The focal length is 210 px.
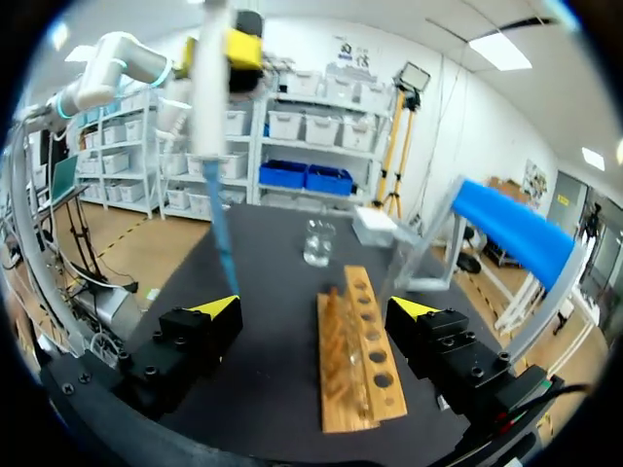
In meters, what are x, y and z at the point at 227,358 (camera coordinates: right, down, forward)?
(-0.123, 0.183, 0.224)

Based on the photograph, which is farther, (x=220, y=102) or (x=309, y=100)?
(x=309, y=100)

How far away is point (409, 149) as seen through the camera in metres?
2.195

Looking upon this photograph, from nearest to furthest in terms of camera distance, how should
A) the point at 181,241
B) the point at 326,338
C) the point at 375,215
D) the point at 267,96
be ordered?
1. the point at 326,338
2. the point at 375,215
3. the point at 267,96
4. the point at 181,241

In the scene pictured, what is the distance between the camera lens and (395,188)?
77.18 inches

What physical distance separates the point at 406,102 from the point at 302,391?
2.228 metres

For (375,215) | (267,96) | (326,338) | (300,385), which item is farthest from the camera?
(267,96)

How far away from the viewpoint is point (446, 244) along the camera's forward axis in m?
2.495

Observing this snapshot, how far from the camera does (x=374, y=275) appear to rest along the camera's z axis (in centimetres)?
45.7

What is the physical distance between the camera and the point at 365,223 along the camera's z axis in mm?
571

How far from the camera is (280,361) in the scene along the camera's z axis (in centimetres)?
24.1

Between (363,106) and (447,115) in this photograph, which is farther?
(447,115)

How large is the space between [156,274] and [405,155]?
2486 millimetres

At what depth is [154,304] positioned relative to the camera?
26.2 cm

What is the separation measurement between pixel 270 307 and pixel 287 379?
0.138 meters

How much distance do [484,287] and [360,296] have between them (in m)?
2.427

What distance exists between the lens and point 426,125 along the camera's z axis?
205.8cm

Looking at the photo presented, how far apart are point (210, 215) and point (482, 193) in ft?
7.127

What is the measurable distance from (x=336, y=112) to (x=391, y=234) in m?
1.837

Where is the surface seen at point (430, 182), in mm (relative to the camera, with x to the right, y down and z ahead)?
(1526, -594, 2385)

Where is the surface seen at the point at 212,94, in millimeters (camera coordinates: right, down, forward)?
(-65, -83, 98)

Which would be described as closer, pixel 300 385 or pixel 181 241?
pixel 300 385

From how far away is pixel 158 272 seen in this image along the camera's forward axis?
49.03 inches
